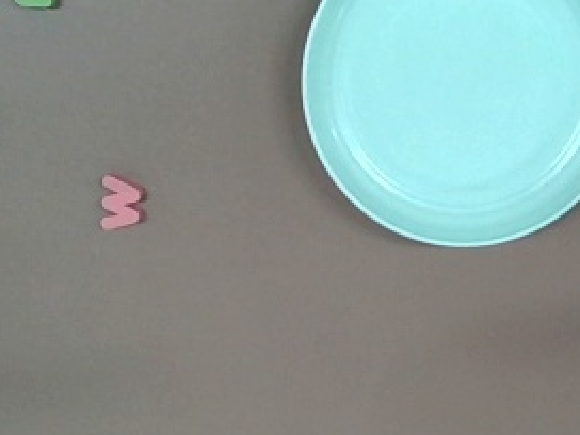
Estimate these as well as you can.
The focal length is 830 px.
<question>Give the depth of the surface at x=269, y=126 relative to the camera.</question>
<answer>about 0.530 metres</answer>
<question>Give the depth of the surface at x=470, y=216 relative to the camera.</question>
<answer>about 0.519 metres</answer>
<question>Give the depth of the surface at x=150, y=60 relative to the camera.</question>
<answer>about 0.528 metres</answer>
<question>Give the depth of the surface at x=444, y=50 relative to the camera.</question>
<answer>about 0.501 metres</answer>
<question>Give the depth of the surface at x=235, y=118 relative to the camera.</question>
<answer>about 0.531 metres</answer>
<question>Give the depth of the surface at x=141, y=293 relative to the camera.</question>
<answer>about 0.568 metres</answer>
